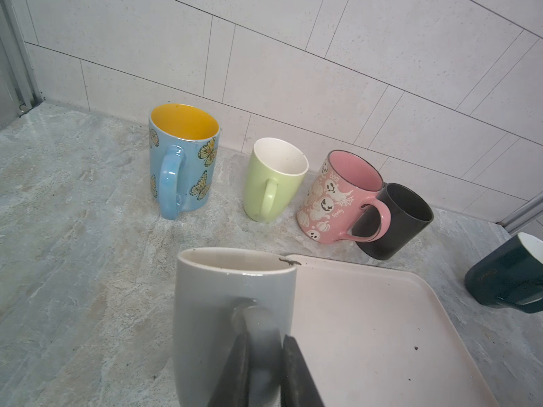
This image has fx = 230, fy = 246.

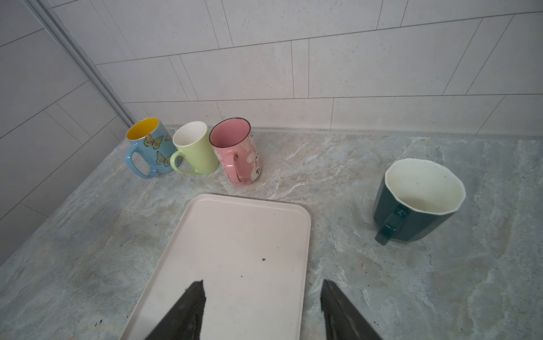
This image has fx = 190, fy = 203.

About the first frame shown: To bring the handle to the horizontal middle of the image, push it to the right.
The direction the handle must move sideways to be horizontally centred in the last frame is left.
